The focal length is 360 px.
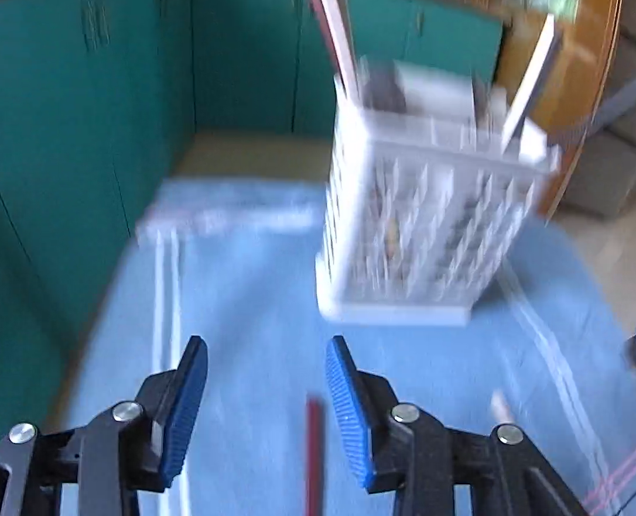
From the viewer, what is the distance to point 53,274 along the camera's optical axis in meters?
0.550

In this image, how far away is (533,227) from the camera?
397mm

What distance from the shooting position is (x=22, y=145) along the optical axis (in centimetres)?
41.0

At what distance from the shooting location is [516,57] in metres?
1.147

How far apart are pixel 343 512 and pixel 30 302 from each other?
1.987 ft

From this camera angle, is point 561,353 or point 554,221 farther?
point 554,221

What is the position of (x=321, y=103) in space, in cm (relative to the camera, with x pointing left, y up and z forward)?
(-3.0, 63.8, 140.4)

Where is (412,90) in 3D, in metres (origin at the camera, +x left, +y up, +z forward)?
(-0.067, 0.112, 0.220)

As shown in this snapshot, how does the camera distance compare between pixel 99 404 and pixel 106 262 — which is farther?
pixel 106 262

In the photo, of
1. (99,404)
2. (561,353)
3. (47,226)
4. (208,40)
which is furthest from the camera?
(208,40)

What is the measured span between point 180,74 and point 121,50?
47.3 cm

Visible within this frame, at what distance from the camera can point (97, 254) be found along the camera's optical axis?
2.385 ft

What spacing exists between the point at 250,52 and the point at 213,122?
355mm

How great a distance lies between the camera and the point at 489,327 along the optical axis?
0.289 m

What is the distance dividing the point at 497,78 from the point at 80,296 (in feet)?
5.655

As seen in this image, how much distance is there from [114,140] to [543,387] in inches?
36.48

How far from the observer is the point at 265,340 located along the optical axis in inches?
9.90

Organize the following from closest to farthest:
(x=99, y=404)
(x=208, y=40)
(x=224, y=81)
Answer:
1. (x=99, y=404)
2. (x=208, y=40)
3. (x=224, y=81)

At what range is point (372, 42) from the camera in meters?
1.222

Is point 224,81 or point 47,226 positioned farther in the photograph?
point 224,81

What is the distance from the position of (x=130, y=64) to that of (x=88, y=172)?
333 mm

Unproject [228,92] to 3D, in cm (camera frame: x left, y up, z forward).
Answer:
(35.4, 68.5, 134.4)

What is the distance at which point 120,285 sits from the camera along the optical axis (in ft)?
0.862
